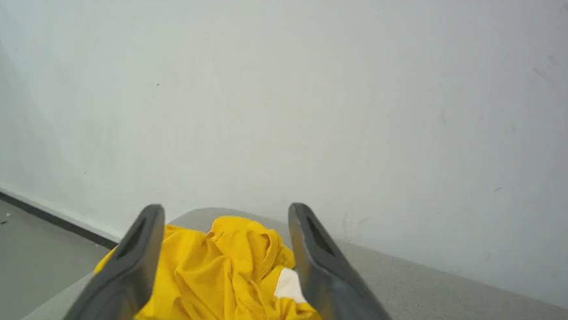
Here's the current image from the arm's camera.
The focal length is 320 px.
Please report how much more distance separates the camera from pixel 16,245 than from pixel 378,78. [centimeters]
33.0 centimetres.

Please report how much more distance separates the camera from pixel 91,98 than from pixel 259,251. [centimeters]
50.1 centimetres.

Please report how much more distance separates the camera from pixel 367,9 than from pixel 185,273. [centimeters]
27.8 centimetres.

